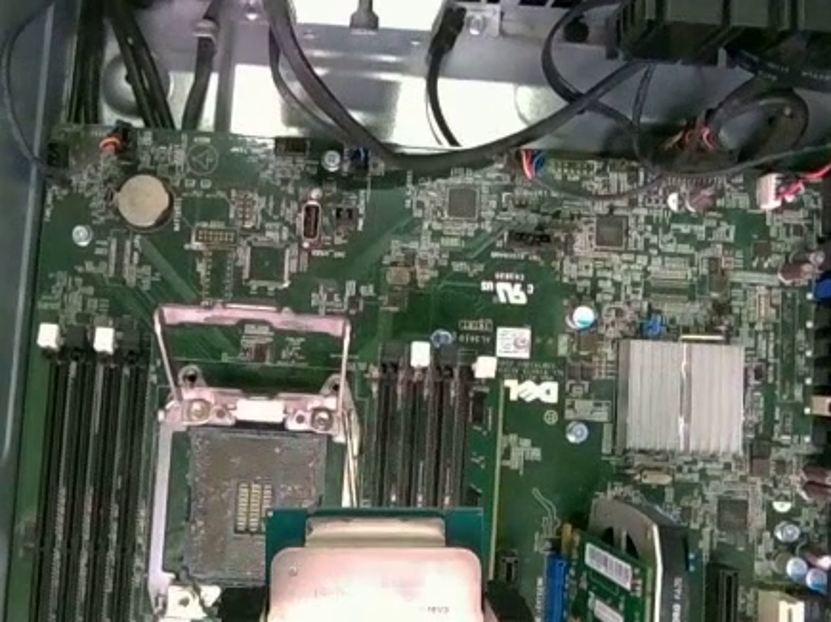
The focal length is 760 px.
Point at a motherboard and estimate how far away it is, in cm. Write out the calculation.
Location: (583, 369)
Edge pixels: (25, 406), (813, 444)
Size in the image = sqrt((813 - 25)^2 + (444 - 406)^2) = 789 px
Actual size ≈ 30.2 cm
Depth = focal length * actual size / size in the image = 760 * 30.2 / 789 = 29.1 cm
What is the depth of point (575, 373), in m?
0.29
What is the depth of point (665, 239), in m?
0.29
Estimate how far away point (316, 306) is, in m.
0.29
